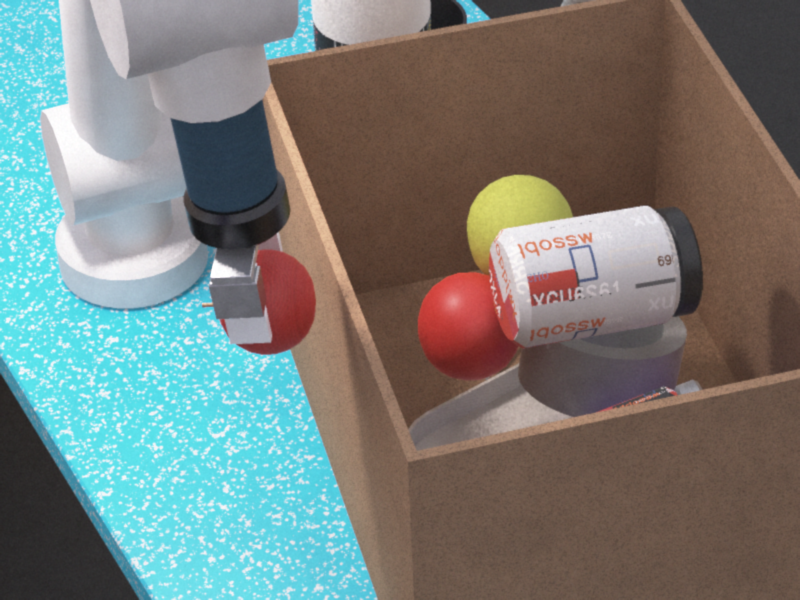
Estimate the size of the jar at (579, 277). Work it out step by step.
Real size ≈ 13.3 cm
Edges: (492, 292), (700, 257)
Apparent size = √((700 - 492)² + (292 - 257)²) = 211 px
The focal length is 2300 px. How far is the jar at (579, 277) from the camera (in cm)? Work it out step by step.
Depth = focal length · real size / apparent size = 2300 · 13.3 / 211 = 145.0 cm
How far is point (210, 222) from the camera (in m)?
1.283
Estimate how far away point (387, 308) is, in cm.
168.9
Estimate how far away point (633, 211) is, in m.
1.441
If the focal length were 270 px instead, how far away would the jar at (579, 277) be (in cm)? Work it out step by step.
Depth = focal length · real size / apparent size = 270 · 13.3 / 211 = 17.0 cm
